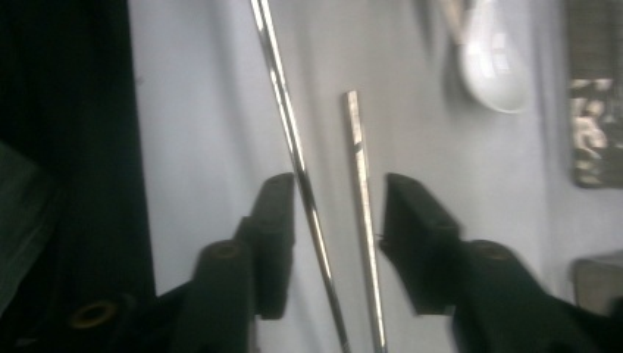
The Euclidean distance from the white spoon @ (494, 62) to the point at (557, 49) measures 6.3 cm.
The real-world distance between the point at (181, 172) and the point at (570, 18) is approximately 25.9 cm.
From where the picture was taken, the white spoon @ (494, 62) is about 19.1 cm away.
Of the point at (570, 18) and the point at (244, 134), the shallower in depth is the point at (244, 134).
The point at (375, 284) has a depth from the camera of 18.2 cm.
The distance between the lens and the point at (384, 38) is 18.5 cm.
The z-distance from the camera to the point at (557, 49) is 21.4 cm.
Between the point at (181, 172) and the point at (381, 166), the one lying at greater depth is the point at (381, 166).
